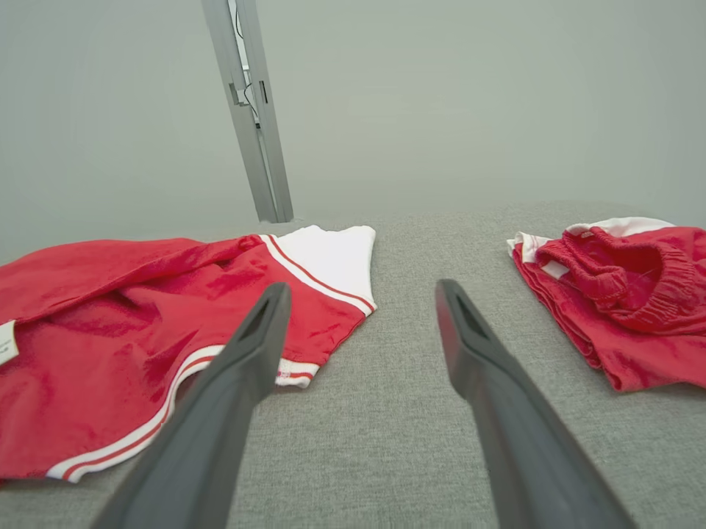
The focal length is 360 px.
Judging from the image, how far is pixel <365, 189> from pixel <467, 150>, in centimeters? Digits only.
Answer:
20.5
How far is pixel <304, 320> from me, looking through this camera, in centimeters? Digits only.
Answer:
26.0
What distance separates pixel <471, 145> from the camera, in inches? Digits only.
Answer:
26.7
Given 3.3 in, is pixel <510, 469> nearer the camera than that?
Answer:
yes
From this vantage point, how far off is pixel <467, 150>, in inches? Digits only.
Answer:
26.9
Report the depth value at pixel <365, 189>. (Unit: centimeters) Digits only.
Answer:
72.2
